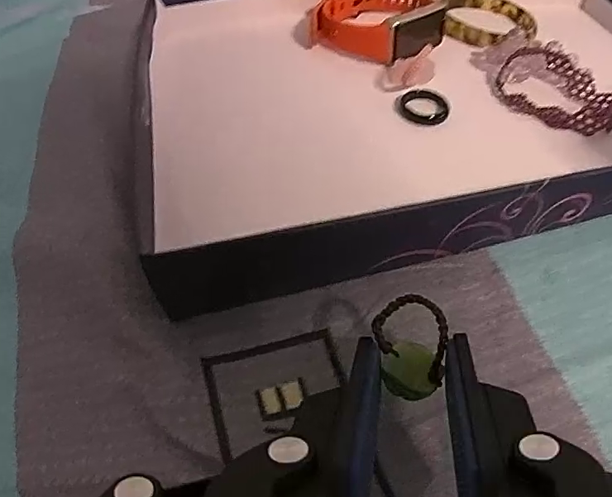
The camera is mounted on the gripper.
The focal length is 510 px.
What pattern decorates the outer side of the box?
Swirls

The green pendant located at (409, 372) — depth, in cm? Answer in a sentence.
The camera is separated from the green pendant located at (409, 372) by 12.4 centimeters.

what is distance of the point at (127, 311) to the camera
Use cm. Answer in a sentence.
Looking through the camera, the point at (127, 311) is about 15.6 centimeters away.

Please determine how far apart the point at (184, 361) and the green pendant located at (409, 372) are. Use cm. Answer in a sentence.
The point at (184, 361) and the green pendant located at (409, 372) are 6.6 centimeters apart.

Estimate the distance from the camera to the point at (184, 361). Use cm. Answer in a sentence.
From the lens, the point at (184, 361) is about 14.6 centimeters away.

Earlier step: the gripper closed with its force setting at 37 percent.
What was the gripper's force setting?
37 percent

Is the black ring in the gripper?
No, the black ring is lying in the box.

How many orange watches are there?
One watch

